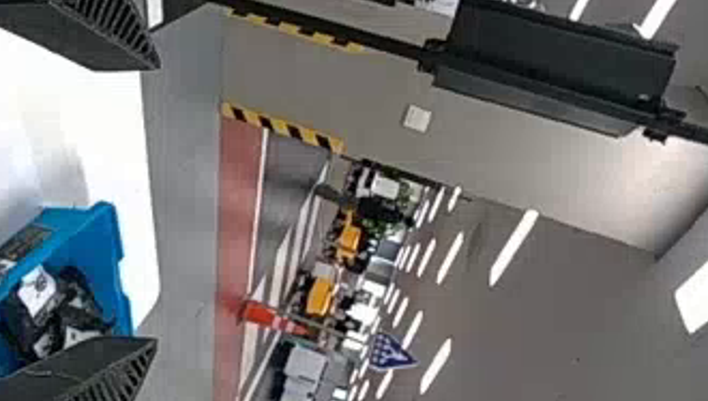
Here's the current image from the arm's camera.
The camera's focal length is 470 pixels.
Prompt: Quick one: depth of pixel (400, 46)?
Response: Roughly 1.59m

Prompt: What is the distance between the camera and pixel (608, 389)?
Response: Roughly 2.78m

Prompt: Tell me the distance between the camera and pixel (312, 119).
Response: Roughly 2.72m

Prompt: Pixel (400, 46) to pixel (608, 389), how far?
Response: Roughly 2.42m

